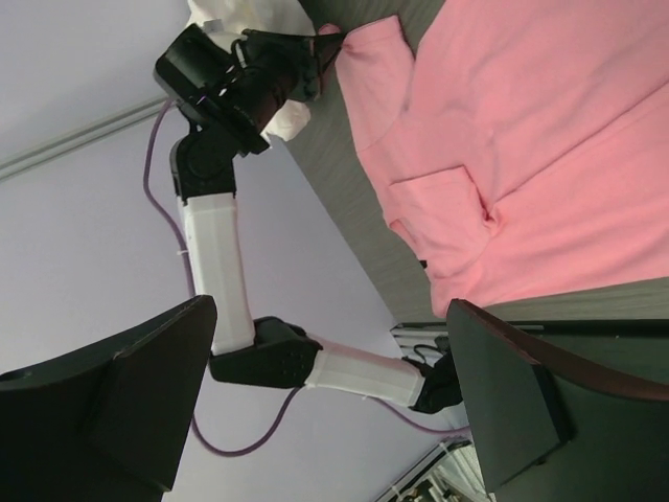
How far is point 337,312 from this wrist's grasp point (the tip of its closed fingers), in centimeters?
81.4

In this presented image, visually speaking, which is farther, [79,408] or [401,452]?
[401,452]

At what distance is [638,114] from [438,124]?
0.218m

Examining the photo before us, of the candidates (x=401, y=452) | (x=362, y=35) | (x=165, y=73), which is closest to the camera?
(x=165, y=73)

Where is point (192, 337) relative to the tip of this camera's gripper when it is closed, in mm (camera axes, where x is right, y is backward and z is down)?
(-40, 28, 8)

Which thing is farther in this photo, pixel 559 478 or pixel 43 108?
pixel 43 108

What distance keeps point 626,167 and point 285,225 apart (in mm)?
711

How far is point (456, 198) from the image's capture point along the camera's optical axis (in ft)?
1.718

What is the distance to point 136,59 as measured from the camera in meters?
0.756

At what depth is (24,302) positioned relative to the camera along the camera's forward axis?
0.779 meters

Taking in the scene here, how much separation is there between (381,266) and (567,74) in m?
0.573

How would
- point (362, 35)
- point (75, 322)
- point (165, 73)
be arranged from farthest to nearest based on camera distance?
point (75, 322), point (362, 35), point (165, 73)

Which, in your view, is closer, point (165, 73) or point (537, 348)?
point (537, 348)

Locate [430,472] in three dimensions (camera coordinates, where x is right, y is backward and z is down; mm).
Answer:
(210, -909, 496)

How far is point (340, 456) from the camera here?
0.893 metres

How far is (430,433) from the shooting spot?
3.162ft

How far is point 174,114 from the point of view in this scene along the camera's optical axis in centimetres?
91.5

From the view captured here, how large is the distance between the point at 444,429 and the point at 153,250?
782 millimetres

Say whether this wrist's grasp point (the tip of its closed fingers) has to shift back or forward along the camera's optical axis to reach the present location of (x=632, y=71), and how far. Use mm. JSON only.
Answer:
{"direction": "forward", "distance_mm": 135}

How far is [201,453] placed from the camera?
0.812 meters

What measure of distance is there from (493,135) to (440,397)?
393mm

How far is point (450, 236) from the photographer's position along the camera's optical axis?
0.583 metres

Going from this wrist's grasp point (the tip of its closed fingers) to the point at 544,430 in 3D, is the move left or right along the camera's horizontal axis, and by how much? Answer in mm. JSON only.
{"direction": "right", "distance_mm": 42}

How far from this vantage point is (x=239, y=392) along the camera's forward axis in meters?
0.843

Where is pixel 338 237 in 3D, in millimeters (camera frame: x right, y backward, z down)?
(5, -973, -30)

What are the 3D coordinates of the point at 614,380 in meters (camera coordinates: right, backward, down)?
(0.047, -0.069, 0.022)

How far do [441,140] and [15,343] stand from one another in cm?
83.9
